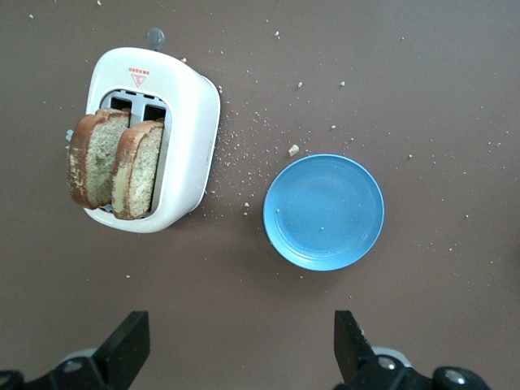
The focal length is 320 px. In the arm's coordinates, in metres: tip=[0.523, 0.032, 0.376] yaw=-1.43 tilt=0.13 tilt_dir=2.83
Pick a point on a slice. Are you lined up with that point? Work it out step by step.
Slice: pixel (98, 132)
Spot straight below the gripper: (269, 191)
Gap right in the picture ~ -0.165 m
Gap up in the picture ~ 0.097 m
Picture right, in the arm's axes = (cos(yaw), sin(yaw)) = (cos(-1.43), sin(-1.43)) = (0.140, -0.990)
Picture up, in the arm's axes = (-sin(yaw), cos(yaw)) = (0.990, 0.140)
Move = gap right * picture right + gap up * picture up = -0.165 * (0.140, -0.990) + 0.097 * (0.990, 0.140) = (0.073, 0.177) m
Goal = tip + move = (0.523, 0.032) + (0.073, 0.177) = (0.596, 0.209) m
Distance to move = sqrt(0.073**2 + 0.177**2) = 0.191 m
Lined up (within 0.02 m)? 0.191 >= 0.02, so no
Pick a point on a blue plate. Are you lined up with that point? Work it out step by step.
Blue plate: pixel (323, 206)
Spot straight below the gripper: (269, 191)
Gap right in the picture ~ 0.091 m
Gap up in the picture ~ -0.031 m
Picture right, in the arm's axes = (cos(yaw), sin(yaw)) = (cos(-1.43), sin(-1.43)) = (0.140, -0.990)
Picture up, in the arm's axes = (-sin(yaw), cos(yaw)) = (0.990, 0.140)
Move = gap right * picture right + gap up * picture up = 0.091 * (0.140, -0.990) + (-0.031) * (0.990, 0.140) = (-0.018, -0.094) m
Goal = tip + move = (0.523, 0.032) + (-0.018, -0.094) = (0.505, -0.062) m
Distance to move = sqrt((-0.018)**2 + (-0.094)**2) = 0.096 m
Lined up (within 0.02 m)? 0.096 >= 0.02, so no
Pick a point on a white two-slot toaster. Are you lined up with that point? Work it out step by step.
White two-slot toaster: pixel (141, 80)
Spot straight below the gripper: (269, 191)
Gap right in the picture ~ -0.138 m
Gap up in the picture ~ 0.154 m
Picture right, in the arm's axes = (cos(yaw), sin(yaw)) = (cos(-1.43), sin(-1.43)) = (0.140, -0.990)
Picture up, in the arm's axes = (-sin(yaw), cos(yaw)) = (0.990, 0.140)
Move = gap right * picture right + gap up * picture up = -0.138 * (0.140, -0.990) + 0.154 * (0.990, 0.140) = (0.133, 0.158) m
Goal = tip + move = (0.523, 0.032) + (0.133, 0.158) = (0.656, 0.190) m
Distance to move = sqrt(0.133**2 + 0.158**2) = 0.207 m
Lined up (within 0.02 m)? 0.207 >= 0.02, so no
